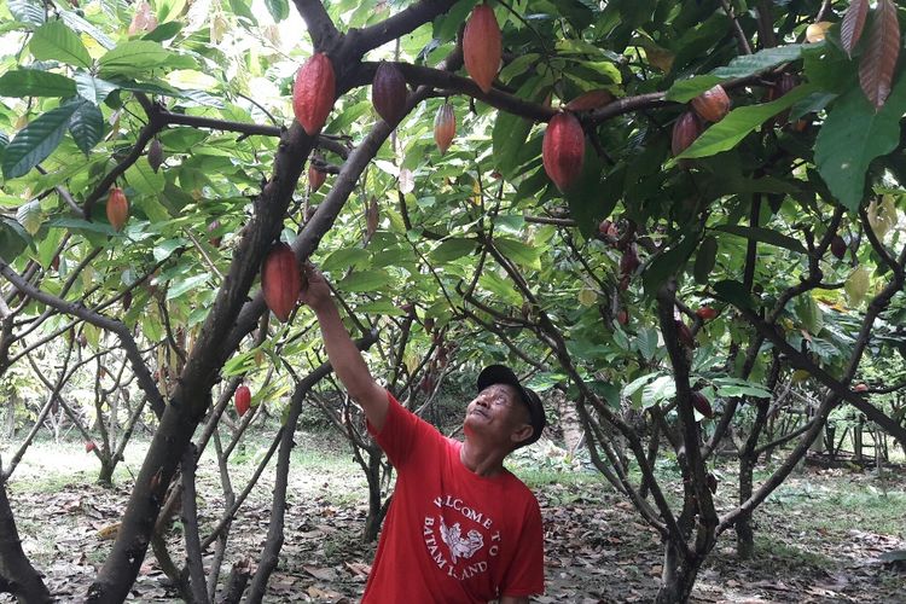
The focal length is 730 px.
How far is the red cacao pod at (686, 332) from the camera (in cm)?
192.9
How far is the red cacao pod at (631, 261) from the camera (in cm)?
203.1
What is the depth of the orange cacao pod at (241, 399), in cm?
234.8
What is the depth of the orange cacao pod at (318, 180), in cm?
153.6
